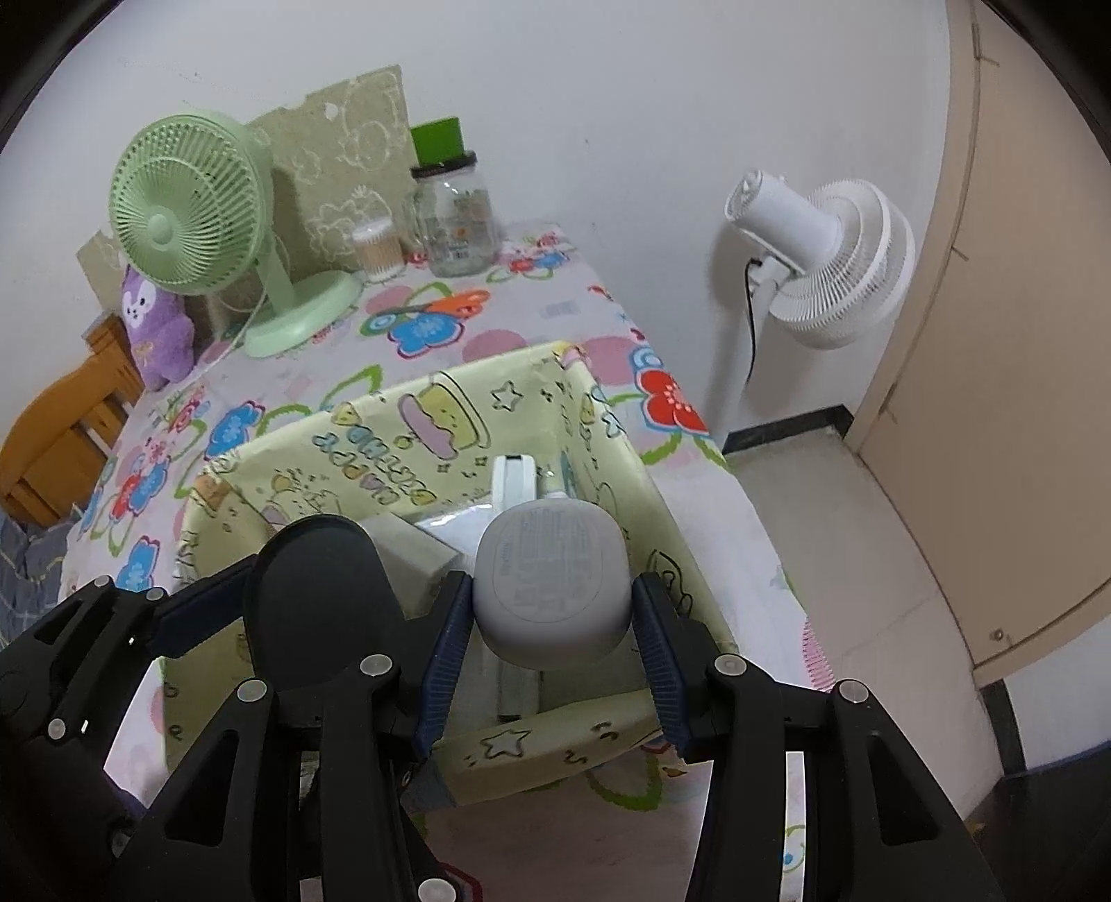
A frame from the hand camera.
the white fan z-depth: 45 centimeters
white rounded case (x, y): [553, 587]
